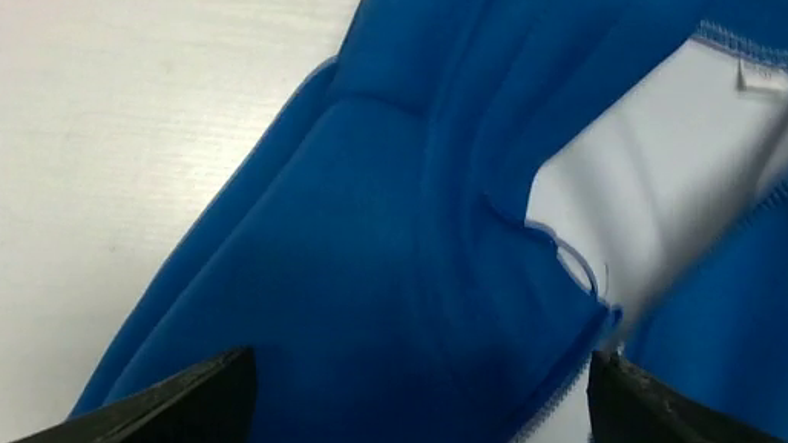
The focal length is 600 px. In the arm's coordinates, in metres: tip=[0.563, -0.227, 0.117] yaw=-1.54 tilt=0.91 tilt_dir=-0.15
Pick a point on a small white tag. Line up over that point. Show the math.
Small white tag: at (761, 75)
Spot straight below the gripper: (380, 340)
Error right in the picture ≈ 0.154 m
Error up in the picture ≈ 0.108 m
Picture right, in the arm's axes = (cos(yaw), sin(yaw)) = (cos(-1.54), sin(-1.54)) = (0.031, -1.000)
Picture up, in the arm's axes = (-sin(yaw), cos(yaw)) = (1.000, 0.031)
Move = error right · picture right + error up · picture up = 0.154 · (0.031, -1.000) + 0.108 · (1.000, 0.031) = (0.113, -0.151) m
New position = tip + move = (0.563, -0.227) + (0.113, -0.151) = (0.676, -0.378) m
Distance to move = √(0.113² + (-0.151)²) = 0.189 m
Lined up already (within 0.02 m)? 0.189 ≥ 0.02, so no
